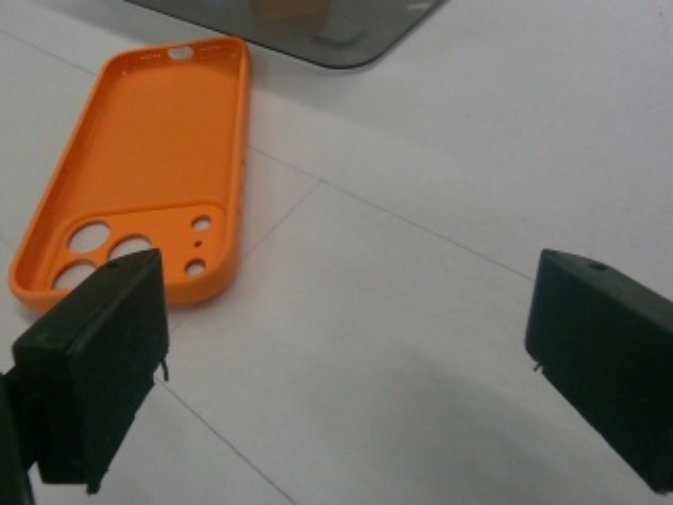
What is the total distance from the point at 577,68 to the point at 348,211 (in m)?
0.130

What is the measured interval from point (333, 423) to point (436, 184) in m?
0.096

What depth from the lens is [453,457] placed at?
0.119m

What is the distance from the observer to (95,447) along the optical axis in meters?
0.065

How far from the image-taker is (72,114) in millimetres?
221

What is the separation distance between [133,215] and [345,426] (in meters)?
0.111

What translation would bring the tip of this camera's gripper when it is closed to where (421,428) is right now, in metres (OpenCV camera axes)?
(0.022, 0.041, 0.011)

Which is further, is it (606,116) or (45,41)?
(45,41)

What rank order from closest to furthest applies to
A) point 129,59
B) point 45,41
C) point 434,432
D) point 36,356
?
1. point 36,356
2. point 434,432
3. point 129,59
4. point 45,41

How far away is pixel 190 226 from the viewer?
166 millimetres

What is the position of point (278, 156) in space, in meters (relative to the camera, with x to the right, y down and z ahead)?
(-0.024, -0.040, 0.191)

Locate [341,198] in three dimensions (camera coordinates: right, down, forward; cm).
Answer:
(0.2, -2.0, 17.4)

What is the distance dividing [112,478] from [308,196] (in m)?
0.112

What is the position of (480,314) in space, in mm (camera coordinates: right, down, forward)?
(44, 19, 143)

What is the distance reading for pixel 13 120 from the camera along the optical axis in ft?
0.724

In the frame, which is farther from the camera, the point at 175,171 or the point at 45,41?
the point at 45,41

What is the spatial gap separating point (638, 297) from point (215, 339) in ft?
0.363

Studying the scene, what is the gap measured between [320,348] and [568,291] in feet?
0.244

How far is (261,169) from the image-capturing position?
187mm

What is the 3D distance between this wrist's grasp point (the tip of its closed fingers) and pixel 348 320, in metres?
0.035

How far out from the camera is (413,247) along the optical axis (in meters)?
0.159

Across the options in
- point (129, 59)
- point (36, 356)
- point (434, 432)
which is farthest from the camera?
point (129, 59)

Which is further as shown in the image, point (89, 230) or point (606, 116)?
point (606, 116)

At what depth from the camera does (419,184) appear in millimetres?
176

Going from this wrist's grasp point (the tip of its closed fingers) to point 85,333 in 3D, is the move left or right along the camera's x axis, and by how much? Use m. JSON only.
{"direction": "left", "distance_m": 0.037}

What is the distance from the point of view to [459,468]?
0.118 meters

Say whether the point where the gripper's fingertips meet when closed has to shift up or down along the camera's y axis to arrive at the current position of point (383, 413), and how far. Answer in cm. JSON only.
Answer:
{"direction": "down", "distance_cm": 3.8}
